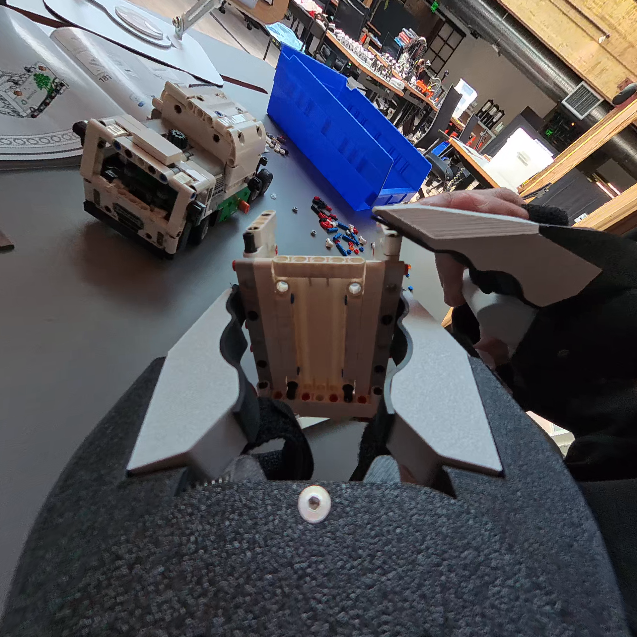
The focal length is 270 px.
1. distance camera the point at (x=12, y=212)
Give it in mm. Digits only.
183
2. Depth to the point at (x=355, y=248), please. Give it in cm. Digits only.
40.9
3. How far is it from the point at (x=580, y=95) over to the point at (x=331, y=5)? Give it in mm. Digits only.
4714
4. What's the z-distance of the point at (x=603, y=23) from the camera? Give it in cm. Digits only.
434.7
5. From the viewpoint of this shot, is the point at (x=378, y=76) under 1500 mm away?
Nope.
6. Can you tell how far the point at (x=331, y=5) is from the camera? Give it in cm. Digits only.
369.4
